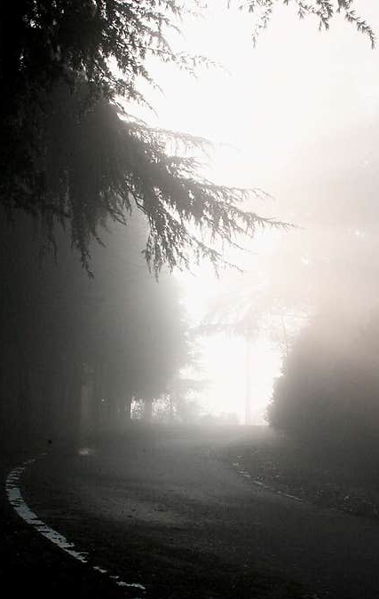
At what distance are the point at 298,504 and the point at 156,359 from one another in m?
32.0

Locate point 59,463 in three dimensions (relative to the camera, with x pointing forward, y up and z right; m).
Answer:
(18.36, -4.08, -3.22)

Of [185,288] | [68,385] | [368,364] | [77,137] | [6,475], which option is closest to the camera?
[77,137]

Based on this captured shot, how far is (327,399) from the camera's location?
21.9m

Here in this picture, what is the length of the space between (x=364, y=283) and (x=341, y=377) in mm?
9141

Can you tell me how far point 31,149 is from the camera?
1241cm

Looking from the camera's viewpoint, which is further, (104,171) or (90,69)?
(104,171)

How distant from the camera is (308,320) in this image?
2937 centimetres

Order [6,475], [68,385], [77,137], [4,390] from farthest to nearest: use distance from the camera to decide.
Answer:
[68,385] > [4,390] > [6,475] > [77,137]

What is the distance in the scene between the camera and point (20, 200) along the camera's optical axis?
11.1 m

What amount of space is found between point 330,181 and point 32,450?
50.7 feet

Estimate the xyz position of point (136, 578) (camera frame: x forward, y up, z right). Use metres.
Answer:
(6.55, -2.52, -0.49)

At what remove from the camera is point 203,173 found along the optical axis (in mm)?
19548

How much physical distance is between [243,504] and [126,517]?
2.90 metres

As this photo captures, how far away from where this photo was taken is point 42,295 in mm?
26321

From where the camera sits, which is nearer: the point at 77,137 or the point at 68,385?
the point at 77,137

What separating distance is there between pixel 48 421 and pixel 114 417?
45.9ft

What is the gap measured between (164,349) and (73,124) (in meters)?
33.9

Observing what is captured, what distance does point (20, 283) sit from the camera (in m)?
24.4

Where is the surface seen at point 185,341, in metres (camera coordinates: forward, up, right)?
(50.87, -2.91, -0.22)

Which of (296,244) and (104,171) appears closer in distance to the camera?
(104,171)

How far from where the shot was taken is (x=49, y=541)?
7.95 m

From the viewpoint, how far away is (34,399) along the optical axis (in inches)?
1268
